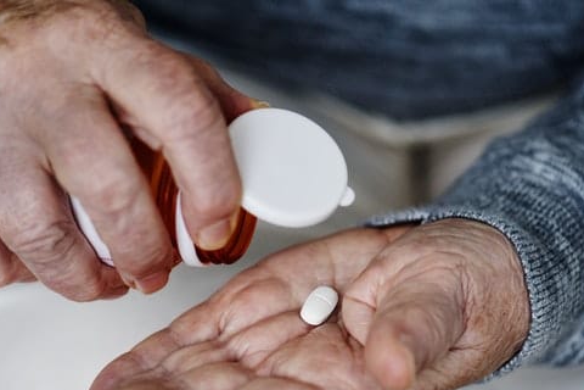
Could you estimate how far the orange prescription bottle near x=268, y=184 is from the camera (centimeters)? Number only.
46.7

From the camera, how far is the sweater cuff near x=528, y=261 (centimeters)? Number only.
50.1

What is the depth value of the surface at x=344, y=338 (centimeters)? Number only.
48.3

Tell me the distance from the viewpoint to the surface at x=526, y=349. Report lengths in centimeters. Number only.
50.9

